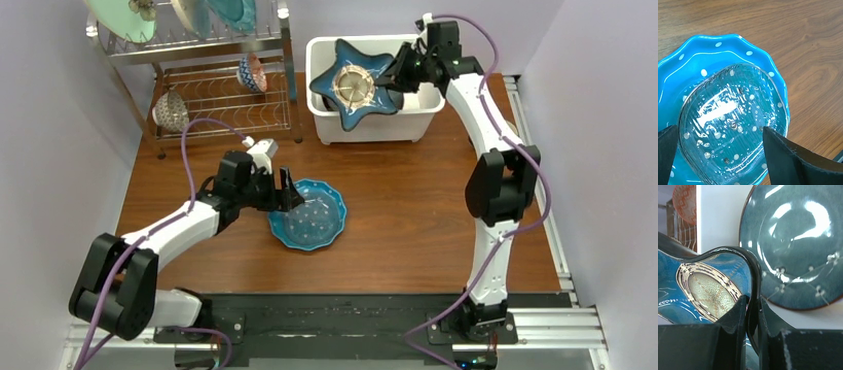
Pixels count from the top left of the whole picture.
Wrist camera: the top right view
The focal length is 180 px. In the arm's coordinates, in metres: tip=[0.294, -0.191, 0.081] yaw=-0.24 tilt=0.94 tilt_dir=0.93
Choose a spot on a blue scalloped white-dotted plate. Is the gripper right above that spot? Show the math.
Blue scalloped white-dotted plate: pixel (668, 99)
Spot straight below the gripper: (710, 126)
Error right in the picture: about -0.032 m
Error up in the picture: about 0.025 m
Picture right, in the arm's axes = (cos(yaw), sin(yaw)) = (cos(-0.24), sin(-0.24)) = (0.971, -0.238)
Picture up, in the arm's axes = (-sin(yaw), cos(yaw)) = (0.238, 0.971)
Move = error right * picture right + error up * picture up = -0.032 * (0.971, -0.238) + 0.025 * (0.238, 0.971) = (-0.025, 0.032) m
Target = tip + move = (0.294, -0.191) + (-0.025, 0.032) = (0.269, -0.159) m
Distance to move = sqrt((-0.025)^2 + 0.032^2) = 0.041 m
Lined up (within 0.02 m)? 0.041 >= 0.02, so no
